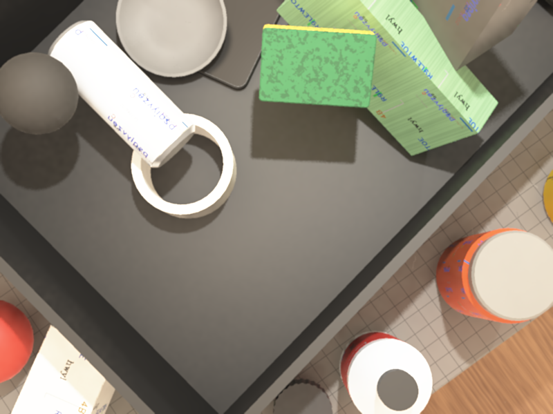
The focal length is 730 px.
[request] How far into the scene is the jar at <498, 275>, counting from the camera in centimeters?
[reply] 57.2 centimetres
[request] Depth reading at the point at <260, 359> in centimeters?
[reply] 69.4 centimetres
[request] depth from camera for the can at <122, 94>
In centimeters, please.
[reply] 61.3 centimetres
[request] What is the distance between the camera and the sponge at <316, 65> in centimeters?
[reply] 58.6 centimetres
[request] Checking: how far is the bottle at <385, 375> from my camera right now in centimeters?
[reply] 54.8 centimetres
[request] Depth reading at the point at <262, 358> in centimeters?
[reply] 69.4 centimetres
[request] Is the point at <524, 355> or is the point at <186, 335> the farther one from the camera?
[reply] the point at <524, 355>
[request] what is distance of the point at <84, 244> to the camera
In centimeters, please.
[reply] 70.7 centimetres
